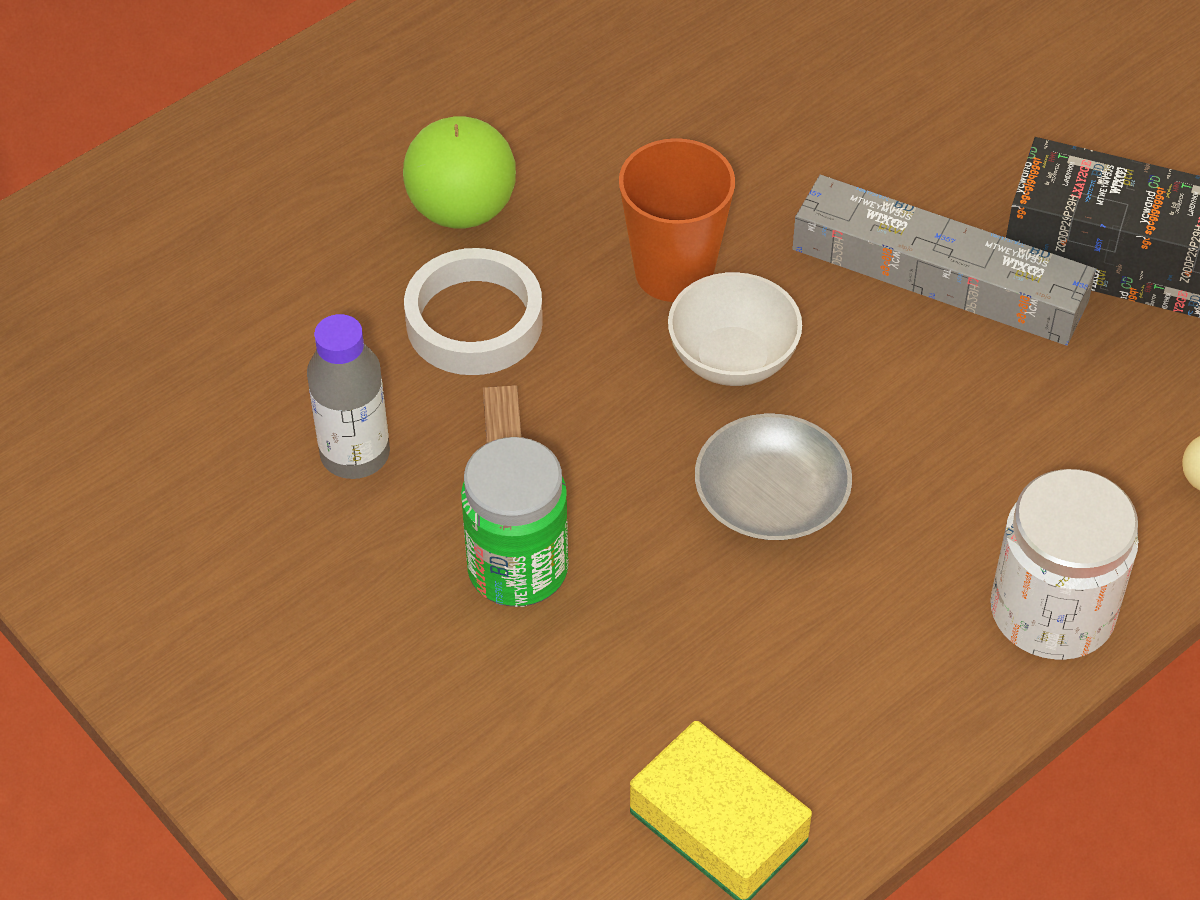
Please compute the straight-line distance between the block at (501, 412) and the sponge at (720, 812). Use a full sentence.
The segment joining the block at (501, 412) and the sponge at (720, 812) has a length of 1.1 ft.
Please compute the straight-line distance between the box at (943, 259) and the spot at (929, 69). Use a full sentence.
The segment joining the box at (943, 259) and the spot at (929, 69) has a length of 0.7 ft.
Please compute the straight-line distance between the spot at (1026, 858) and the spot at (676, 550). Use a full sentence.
The segment joining the spot at (1026, 858) and the spot at (676, 550) has a length of 3.4 ft.
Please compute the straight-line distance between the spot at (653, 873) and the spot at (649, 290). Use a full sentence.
The segment joining the spot at (653, 873) and the spot at (649, 290) has a length of 1.5 ft.
